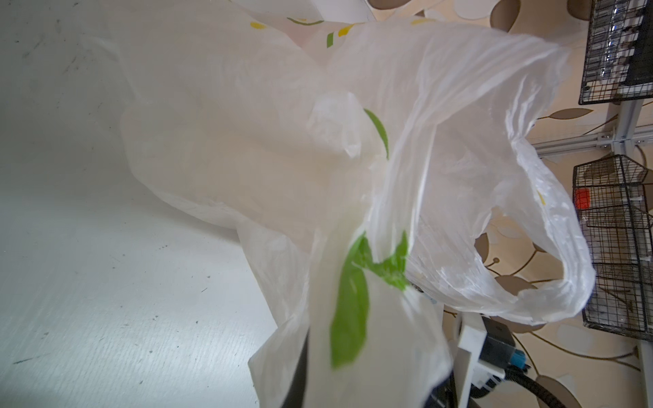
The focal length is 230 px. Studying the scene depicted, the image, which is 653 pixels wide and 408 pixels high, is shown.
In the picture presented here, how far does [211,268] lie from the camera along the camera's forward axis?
25.4 centimetres

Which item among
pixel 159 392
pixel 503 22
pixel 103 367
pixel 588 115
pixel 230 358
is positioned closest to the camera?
pixel 103 367

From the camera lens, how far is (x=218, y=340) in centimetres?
25.6

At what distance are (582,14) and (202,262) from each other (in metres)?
0.773

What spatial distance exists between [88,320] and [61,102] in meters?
0.167

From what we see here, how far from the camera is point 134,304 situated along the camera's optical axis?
207 millimetres

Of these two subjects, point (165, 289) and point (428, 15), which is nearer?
point (165, 289)

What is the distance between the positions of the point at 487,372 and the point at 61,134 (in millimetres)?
423

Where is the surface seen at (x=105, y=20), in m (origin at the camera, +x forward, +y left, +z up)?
(0.200, 0.194, 0.152)

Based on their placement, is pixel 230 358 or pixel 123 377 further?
pixel 230 358

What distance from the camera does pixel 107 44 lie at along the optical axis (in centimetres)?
20.1

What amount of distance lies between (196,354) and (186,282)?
0.241ft

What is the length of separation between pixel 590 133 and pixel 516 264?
0.416 meters

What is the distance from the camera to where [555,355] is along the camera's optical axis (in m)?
0.595

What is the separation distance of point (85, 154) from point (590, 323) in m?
0.938

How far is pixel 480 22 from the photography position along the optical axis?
49.0cm

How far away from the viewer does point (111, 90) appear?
20.1cm

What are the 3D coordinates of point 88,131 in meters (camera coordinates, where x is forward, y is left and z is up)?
(0.191, 0.199, 0.057)

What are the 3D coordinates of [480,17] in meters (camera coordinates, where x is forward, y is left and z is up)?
(0.484, -0.330, 0.372)

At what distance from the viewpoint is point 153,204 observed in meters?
0.219

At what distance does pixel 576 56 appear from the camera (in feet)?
1.656

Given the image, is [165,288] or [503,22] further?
[503,22]

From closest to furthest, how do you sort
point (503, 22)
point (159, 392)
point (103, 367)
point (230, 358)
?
point (103, 367) < point (159, 392) < point (230, 358) < point (503, 22)
